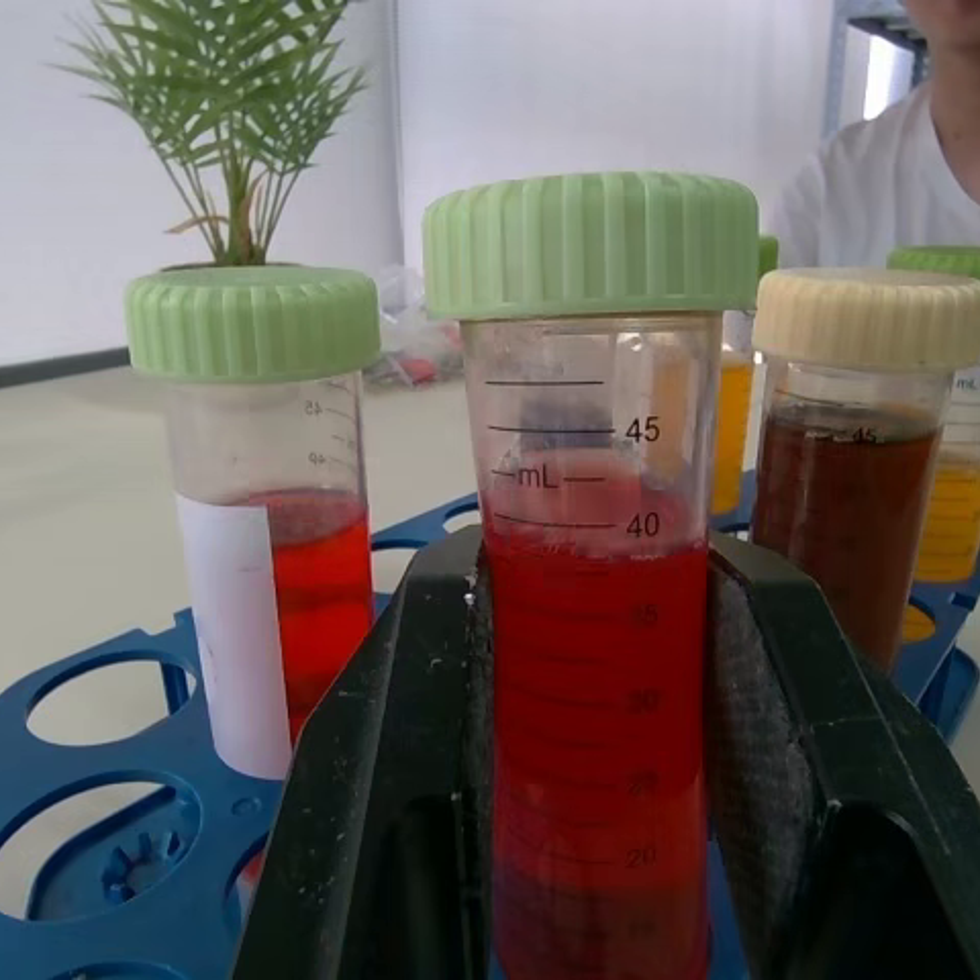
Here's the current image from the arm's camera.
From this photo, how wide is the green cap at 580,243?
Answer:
around 1.1 cm
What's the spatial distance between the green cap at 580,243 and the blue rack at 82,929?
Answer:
around 10.0 cm
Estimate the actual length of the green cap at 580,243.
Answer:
around 3.1 cm
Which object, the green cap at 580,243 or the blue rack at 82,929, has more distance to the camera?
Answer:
the blue rack
